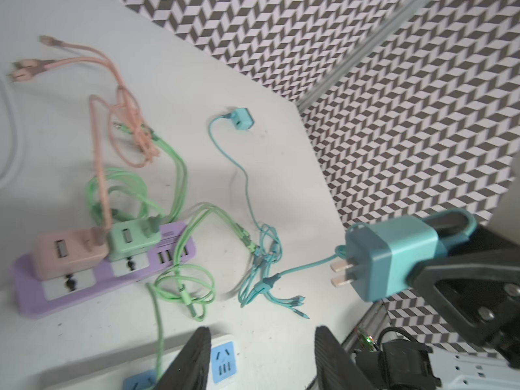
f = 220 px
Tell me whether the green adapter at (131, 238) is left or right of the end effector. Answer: left
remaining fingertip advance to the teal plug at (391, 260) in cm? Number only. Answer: 3.5
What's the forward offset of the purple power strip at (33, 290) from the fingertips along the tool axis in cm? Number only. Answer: 7.3
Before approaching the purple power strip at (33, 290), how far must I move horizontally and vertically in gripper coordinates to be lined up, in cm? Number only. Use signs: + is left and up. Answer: [+18.2, -4.3]
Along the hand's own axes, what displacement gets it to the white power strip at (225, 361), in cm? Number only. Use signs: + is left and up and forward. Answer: [+4.0, -18.4, +10.3]
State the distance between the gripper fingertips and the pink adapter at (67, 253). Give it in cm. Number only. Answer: 16.1
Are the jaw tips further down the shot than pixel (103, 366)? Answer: no
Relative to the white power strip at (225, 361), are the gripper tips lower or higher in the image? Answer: higher
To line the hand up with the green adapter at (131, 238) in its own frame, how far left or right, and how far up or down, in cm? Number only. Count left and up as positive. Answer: [+11.5, -2.1]
